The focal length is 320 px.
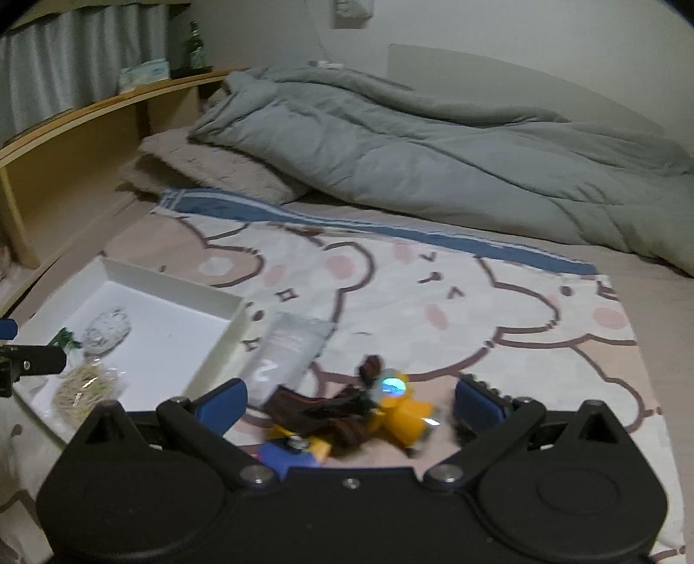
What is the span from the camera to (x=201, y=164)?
24.51 inches

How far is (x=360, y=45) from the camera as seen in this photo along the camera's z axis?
0.902m

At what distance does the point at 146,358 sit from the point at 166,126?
38.40 inches

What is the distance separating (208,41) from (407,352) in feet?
4.620

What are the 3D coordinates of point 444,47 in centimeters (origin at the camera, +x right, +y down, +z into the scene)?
(31.5, -88.8, 83.8)

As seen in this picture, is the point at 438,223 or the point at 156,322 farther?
the point at 438,223

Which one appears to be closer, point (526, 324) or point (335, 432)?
point (335, 432)

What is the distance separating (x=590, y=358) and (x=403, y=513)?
0.468 m

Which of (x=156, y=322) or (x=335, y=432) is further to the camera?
(x=156, y=322)

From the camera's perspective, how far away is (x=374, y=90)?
2.583ft

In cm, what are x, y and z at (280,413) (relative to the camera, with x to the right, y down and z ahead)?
(-6.2, 9.4, 25.5)

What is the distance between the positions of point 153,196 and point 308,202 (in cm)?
44.0

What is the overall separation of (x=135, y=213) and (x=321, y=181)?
0.481 metres

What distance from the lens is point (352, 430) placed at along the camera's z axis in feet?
0.877

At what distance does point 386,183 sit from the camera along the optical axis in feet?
2.180

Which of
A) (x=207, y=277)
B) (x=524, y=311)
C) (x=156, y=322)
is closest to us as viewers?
(x=156, y=322)

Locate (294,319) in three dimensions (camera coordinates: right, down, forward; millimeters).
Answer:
(-76, 23, 406)

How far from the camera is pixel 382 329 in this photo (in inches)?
16.49

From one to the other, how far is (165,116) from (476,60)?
3.640 ft

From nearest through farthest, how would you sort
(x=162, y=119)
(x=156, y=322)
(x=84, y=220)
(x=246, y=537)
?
(x=246, y=537) < (x=156, y=322) < (x=84, y=220) < (x=162, y=119)

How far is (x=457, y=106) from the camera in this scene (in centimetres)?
79.6

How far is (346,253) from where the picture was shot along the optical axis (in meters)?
0.514

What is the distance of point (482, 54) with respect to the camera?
0.818m
